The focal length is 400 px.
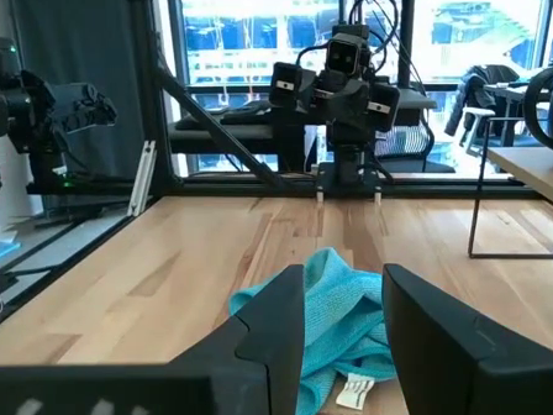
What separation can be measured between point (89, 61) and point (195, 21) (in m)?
0.921

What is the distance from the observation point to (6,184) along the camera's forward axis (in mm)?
2993

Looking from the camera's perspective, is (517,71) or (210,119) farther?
(517,71)

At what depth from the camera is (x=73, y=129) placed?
0.889 meters

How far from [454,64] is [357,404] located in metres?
3.569

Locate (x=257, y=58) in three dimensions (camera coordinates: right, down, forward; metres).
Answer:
(-0.154, -1.270, 3.458)

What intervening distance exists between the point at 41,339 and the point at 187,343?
0.142m

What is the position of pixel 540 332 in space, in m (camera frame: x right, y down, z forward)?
(0.252, 0.120, 0.359)

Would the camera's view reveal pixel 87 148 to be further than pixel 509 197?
Yes

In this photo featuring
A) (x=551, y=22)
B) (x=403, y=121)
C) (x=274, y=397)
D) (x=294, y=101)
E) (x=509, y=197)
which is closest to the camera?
(x=274, y=397)

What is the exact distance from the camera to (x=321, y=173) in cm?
80.7

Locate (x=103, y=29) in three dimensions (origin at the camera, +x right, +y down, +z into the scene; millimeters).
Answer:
(-1292, -1338, 3121)

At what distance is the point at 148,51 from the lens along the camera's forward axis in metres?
0.732

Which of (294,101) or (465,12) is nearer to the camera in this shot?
(294,101)

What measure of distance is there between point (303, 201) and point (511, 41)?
3.336m

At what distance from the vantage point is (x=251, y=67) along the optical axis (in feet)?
11.435

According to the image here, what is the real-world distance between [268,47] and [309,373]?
3.450m

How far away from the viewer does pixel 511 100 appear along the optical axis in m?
2.485

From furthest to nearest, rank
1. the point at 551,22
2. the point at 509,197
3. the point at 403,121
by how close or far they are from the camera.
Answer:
the point at 551,22, the point at 403,121, the point at 509,197

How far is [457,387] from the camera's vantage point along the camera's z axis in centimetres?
6.2

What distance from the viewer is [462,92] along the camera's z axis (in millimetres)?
3259

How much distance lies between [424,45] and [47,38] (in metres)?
2.842

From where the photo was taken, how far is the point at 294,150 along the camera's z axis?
111.7cm
